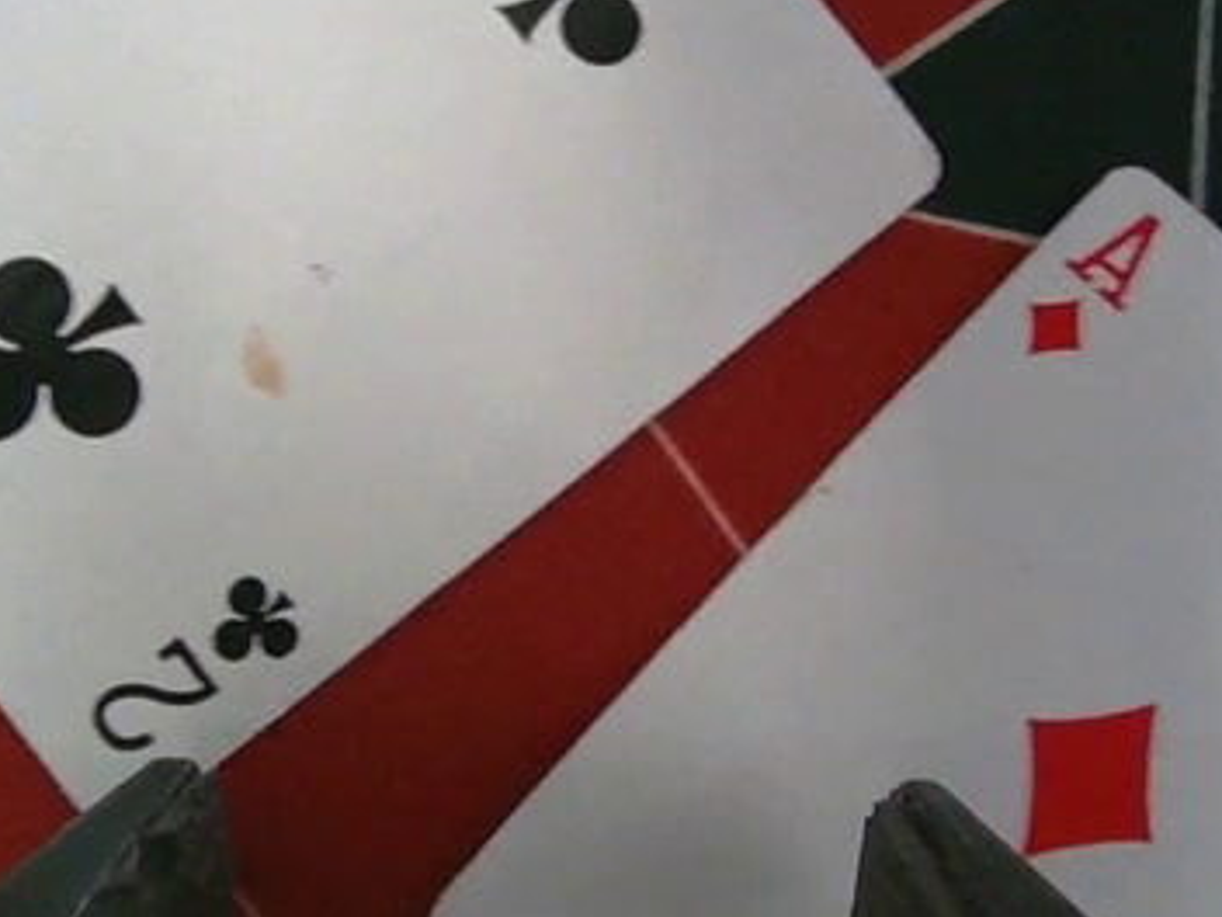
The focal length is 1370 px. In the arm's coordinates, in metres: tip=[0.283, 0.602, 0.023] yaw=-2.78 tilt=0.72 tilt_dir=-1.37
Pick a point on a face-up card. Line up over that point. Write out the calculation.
Face-up card: at (1136, 581)
Going straight down, the gripper lands at: (549, 820)
Error right in the image: about 0.048 m
Error up in the image: about 0.017 m
Image right, in the arm's axes = (cos(yaw), sin(yaw)) = (cos(-2.78), sin(-2.78)) = (-0.935, -0.354)
Image up, in the arm's axes = (-sin(yaw), cos(yaw)) = (0.354, -0.935)
Move = error right * image right + error up * image up = 0.048 * (-0.935, -0.354) + 0.017 * (0.354, -0.935) = (-0.039, -0.033) m
New position = tip + move = (0.283, 0.602) + (-0.039, -0.033) = (0.244, 0.569) m
Distance to move = sqrt((-0.039)^2 + (-0.033)^2) = 0.051 m
Lined up already (within 0.02 m)? 0.051 >= 0.02, so no
